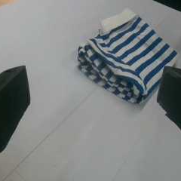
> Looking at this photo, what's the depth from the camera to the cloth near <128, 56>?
Somewhere near 27.6 cm.
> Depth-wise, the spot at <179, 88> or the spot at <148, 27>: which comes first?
I'd say the spot at <179, 88>.
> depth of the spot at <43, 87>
Looks like 24.6 cm.
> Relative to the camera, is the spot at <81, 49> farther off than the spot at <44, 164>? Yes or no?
Yes
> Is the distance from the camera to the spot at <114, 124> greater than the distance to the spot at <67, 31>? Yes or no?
No
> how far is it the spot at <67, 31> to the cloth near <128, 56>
14.6 cm or so.
